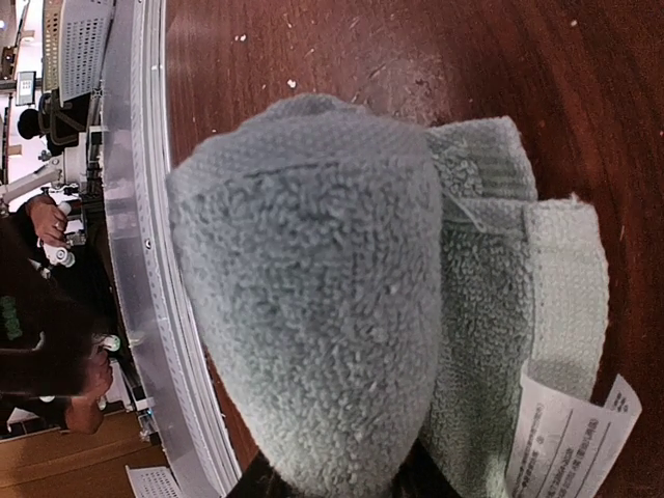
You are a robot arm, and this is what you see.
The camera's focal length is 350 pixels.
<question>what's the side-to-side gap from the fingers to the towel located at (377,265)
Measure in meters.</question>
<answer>0.004 metres to the right</answer>
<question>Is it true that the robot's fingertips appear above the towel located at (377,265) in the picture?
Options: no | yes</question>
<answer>no</answer>
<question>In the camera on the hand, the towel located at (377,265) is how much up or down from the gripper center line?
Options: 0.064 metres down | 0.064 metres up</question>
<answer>0.064 metres up</answer>
